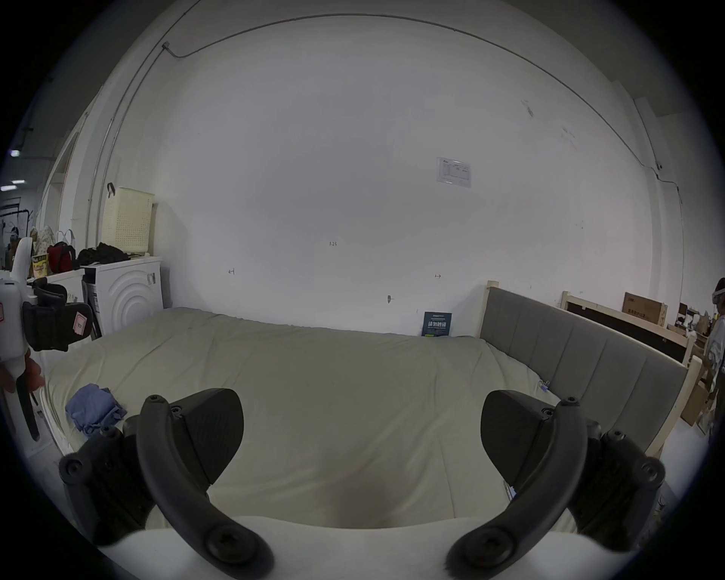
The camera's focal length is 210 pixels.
In the real scene, the spot at pixel <184, 245> and the spot at pixel <276, 244> are separated by 30.0 inches, point to point.
The real-world distance between the spot at pixel <505, 322> and the spot at pixel <543, 365> is approximately 13.5 inches.
In this image, the spot at pixel <276, 244> is behind the spot at pixel <543, 365> by roughly 22.0 inches.
